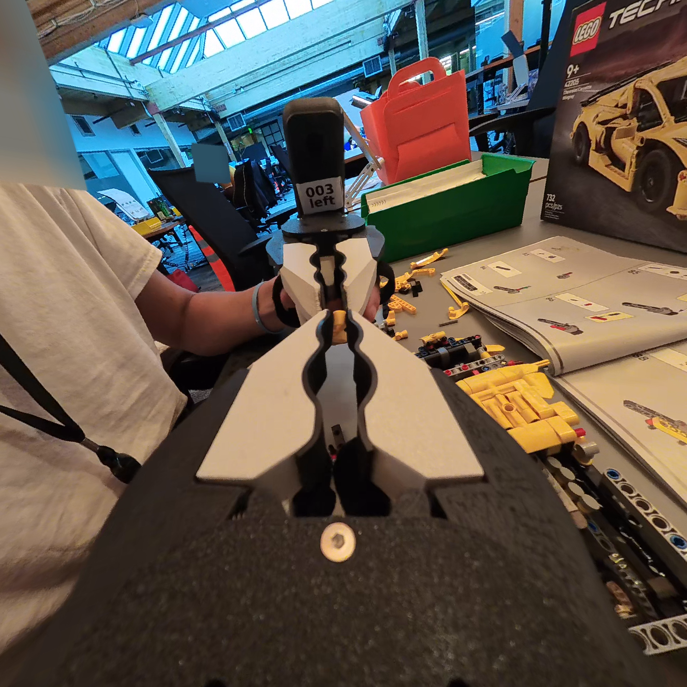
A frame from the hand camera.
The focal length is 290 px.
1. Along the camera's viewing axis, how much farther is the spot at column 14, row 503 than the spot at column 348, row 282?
roughly 4.6 centimetres
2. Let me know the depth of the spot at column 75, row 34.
roughly 366.5 centimetres
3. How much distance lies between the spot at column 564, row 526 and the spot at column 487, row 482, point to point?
roughly 1.4 centimetres
